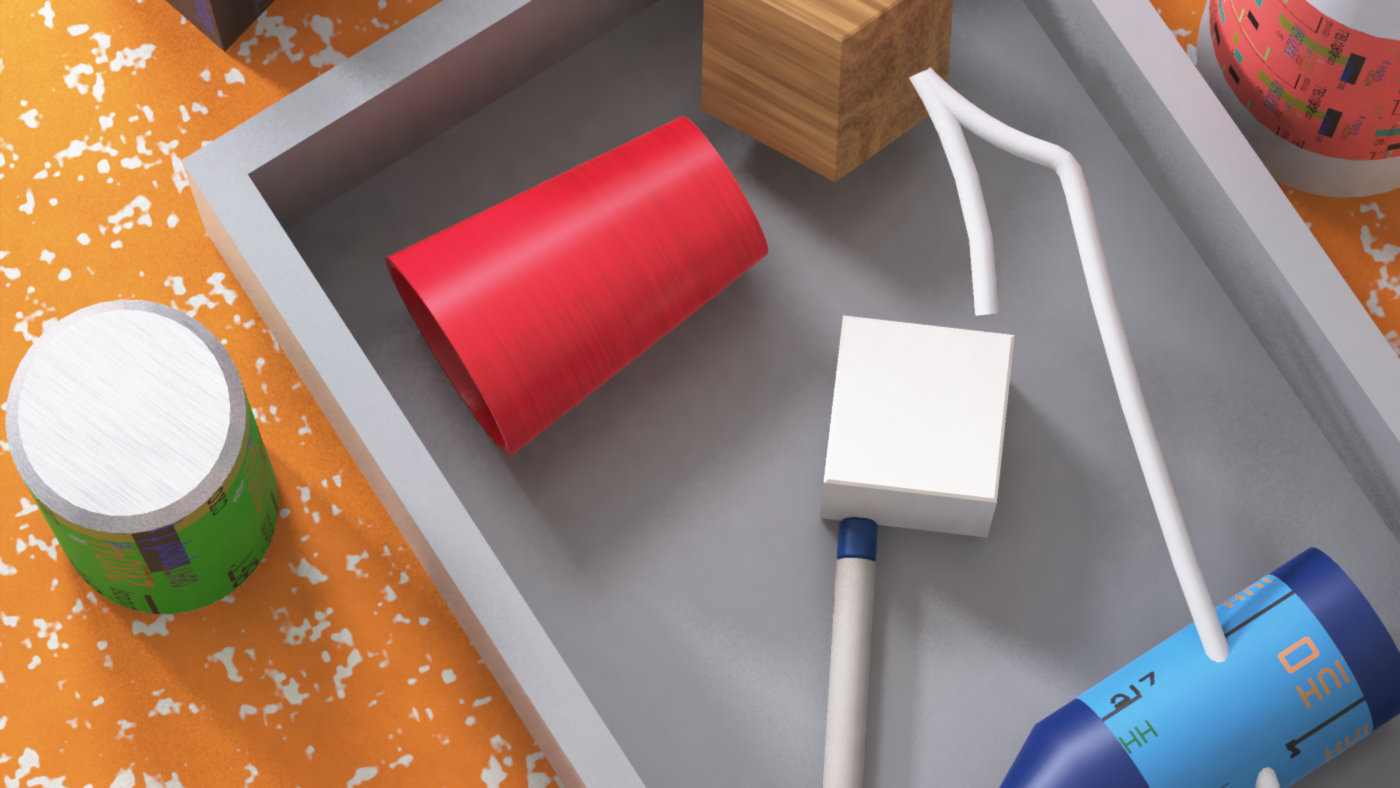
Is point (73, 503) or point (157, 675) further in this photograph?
point (157, 675)

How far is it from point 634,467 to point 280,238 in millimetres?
134

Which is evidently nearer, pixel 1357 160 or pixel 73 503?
pixel 73 503

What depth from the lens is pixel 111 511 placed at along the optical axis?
1.390 meters

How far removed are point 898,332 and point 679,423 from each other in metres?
0.082

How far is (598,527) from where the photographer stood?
59.48 inches

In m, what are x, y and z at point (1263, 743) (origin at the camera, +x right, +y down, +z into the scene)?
(0.160, 0.099, 1.445)

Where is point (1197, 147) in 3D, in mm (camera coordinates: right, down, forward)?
(143, -71, 1464)

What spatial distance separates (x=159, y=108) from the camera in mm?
1544

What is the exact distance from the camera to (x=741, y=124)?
150.7 cm

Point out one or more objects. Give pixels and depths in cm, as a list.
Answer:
- can [143, 455]: 139.3 cm
- cube [917, 426]: 146.7 cm

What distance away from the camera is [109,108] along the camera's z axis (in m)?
1.544

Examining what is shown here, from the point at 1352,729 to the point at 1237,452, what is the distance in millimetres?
102

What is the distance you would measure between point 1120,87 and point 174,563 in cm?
31.1

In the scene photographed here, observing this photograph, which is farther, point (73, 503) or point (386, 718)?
point (386, 718)

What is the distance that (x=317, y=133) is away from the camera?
146.6cm

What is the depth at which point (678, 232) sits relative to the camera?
1.472m

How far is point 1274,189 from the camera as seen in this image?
1.461m
